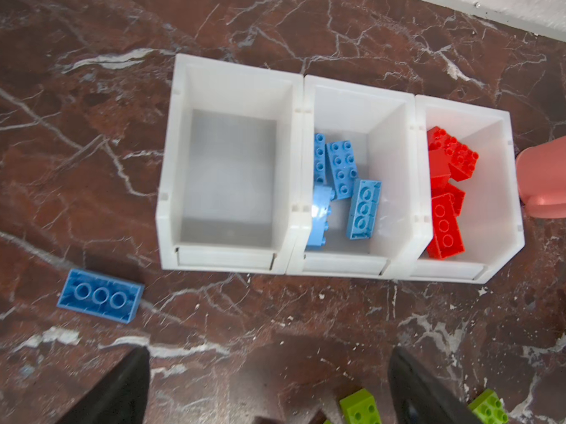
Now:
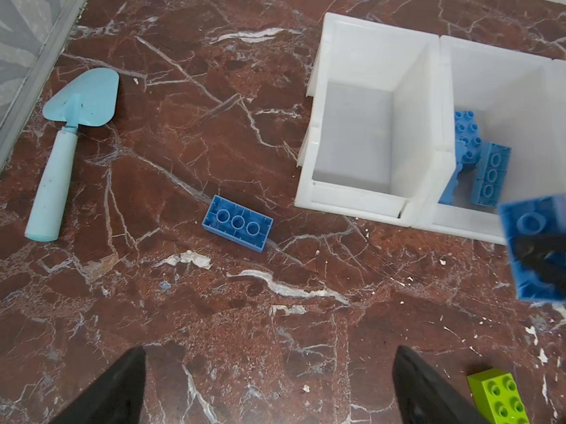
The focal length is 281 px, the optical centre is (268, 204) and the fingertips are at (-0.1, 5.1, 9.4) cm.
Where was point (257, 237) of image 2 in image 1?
[123, 309]
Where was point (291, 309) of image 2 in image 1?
[171, 370]
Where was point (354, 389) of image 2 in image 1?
out of view
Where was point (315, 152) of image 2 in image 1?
[167, 225]
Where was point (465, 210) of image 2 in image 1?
[333, 254]
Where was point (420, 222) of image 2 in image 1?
[291, 270]
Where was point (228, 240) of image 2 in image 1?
[92, 315]
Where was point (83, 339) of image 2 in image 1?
out of view
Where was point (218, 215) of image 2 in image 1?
[77, 290]
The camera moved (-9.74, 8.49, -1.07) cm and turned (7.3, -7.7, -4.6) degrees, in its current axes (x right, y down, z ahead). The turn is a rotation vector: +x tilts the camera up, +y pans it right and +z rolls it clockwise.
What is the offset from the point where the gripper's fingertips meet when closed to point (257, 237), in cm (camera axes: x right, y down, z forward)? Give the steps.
Same point in image 1: (123, 309)
Lens distortion: small
With the camera's turn undone = (123, 309) rotated by (-7.3, 7.7, 4.6) degrees = (153, 333)
Shift in x = 153 - 257 = -104 px
Pixels from centre = 153 - 268 = -115 px
Depth = (focal length · move right - pixels from centre · move ahead) / shift = (281 · (-9.74) - (-115) · (-1.07)) / (-104) = (-2736.94 - 123.05) / (-104) = -2859.99 / (-104) = 27.5 cm
Right of the camera ≈ -1.1 cm
Down from the camera ≈ 3.0 cm
From the fingertips = (right, down, depth) - fingertips = (-1.1, 3.0, 27.5) - (-0.1, 5.1, 9.4) = (-1.0, -2.1, 18.1) cm
If I closed now, would that point be between the fingertips? no
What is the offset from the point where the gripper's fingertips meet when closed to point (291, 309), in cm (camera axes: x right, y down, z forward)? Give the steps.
Same point in image 1: (171, 370)
Lens distortion: small
With the camera's turn undone = (171, 370) rotated by (-7.3, 7.7, 4.6) degrees = (190, 407)
Shift in x = 190 - 291 = -101 px
Pixels from centre = 190 - 268 = -78 px
Depth = (focal length · move right - pixels from centre · move ahead) / shift = (281 · (-9.74) - (-78) · (-1.07)) / (-101) = (-2736.94 - 83.46) / (-101) = -2820.4 / (-101) = 27.9 cm
Right of the camera ≈ 2.3 cm
Down from the camera ≈ 9.7 cm
From the fingertips = (right, down, depth) - fingertips = (2.3, 9.7, 27.9) - (-0.1, 5.1, 9.4) = (2.4, 4.6, 18.5) cm
If I closed now, would that point be between the fingertips? no
